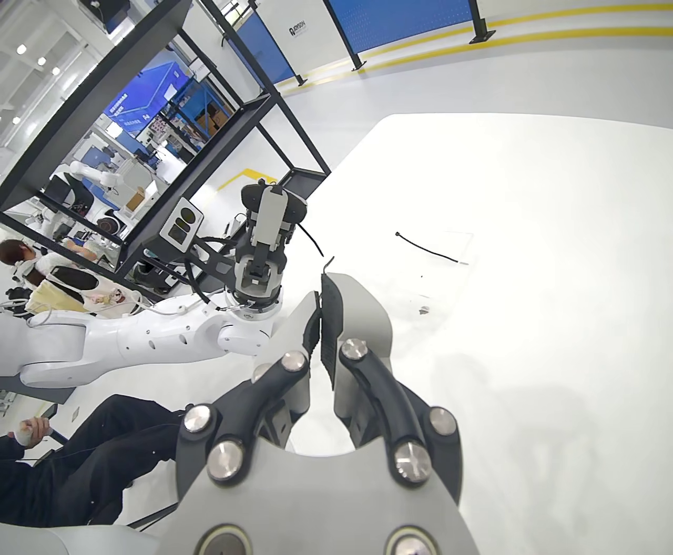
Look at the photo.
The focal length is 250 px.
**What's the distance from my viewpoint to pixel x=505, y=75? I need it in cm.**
140.1 cm.

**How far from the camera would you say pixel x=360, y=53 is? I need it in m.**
2.688 m.

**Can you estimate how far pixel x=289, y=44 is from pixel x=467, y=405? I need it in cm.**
411.0 cm.

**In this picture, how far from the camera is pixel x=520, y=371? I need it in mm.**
232 mm.

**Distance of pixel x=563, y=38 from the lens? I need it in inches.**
50.1 in.

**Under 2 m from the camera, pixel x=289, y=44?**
No.

